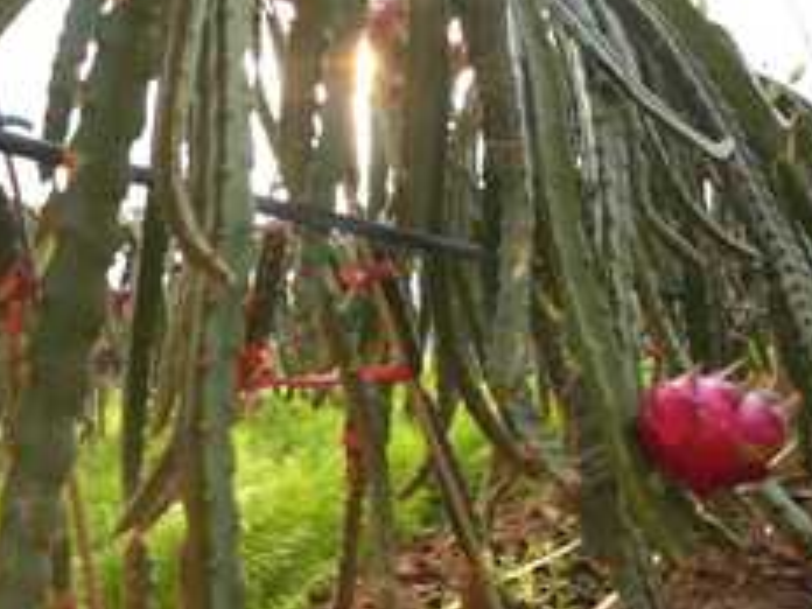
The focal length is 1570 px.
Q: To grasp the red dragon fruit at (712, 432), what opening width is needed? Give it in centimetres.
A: 8.9 cm.
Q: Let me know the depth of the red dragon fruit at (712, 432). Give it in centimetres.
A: 116.2 cm.
